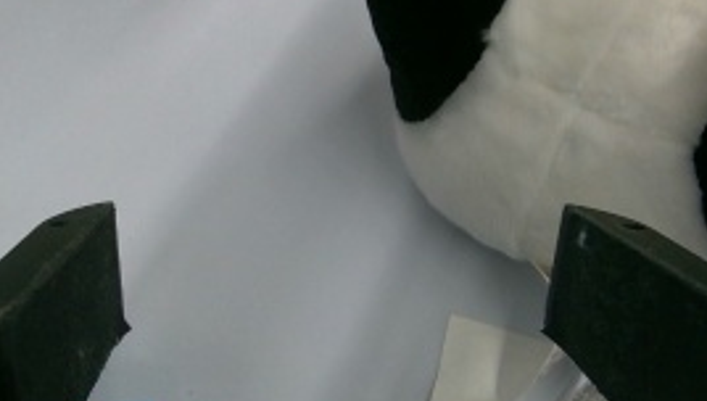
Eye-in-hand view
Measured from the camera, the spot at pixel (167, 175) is 22.2 cm away.
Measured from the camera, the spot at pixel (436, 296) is 20.7 cm away.
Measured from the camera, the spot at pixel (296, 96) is 24.3 cm away.
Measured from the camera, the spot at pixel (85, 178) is 21.8 cm away.
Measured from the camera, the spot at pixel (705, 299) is 7.5 cm away.
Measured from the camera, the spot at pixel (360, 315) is 20.1 cm away.
